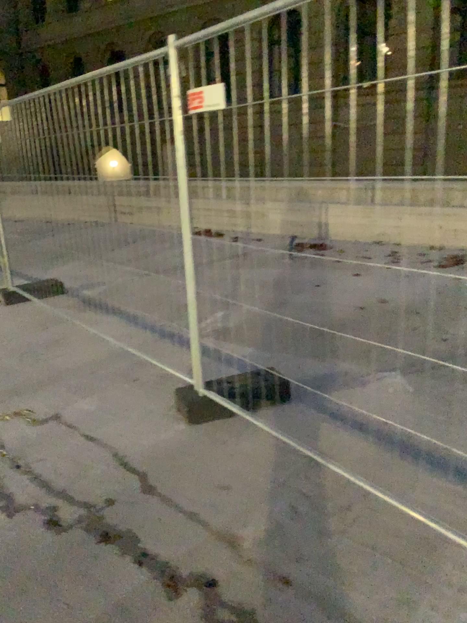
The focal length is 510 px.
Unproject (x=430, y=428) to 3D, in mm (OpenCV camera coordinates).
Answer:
(1040, 649, 2688)

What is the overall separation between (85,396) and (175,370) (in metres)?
0.62

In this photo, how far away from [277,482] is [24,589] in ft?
3.59

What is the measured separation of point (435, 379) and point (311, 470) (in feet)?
4.18

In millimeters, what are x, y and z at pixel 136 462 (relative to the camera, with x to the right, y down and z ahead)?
(-480, 786, 2553)

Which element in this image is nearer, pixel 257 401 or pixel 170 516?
pixel 170 516

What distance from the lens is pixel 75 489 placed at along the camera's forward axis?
236 cm

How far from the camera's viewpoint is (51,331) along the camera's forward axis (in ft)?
14.9

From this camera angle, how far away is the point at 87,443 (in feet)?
9.00

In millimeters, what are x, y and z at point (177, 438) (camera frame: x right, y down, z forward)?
(-296, 720, 2762)

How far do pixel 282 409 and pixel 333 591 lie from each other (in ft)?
3.03

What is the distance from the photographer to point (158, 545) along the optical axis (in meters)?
2.00

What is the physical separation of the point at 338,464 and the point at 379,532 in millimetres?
442

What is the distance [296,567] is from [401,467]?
0.77 meters

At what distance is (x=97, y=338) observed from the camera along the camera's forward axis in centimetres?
428

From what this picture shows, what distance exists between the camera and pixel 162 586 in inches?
70.6

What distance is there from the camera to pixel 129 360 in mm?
3791

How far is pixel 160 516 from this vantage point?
216 cm

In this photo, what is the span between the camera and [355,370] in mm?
3445
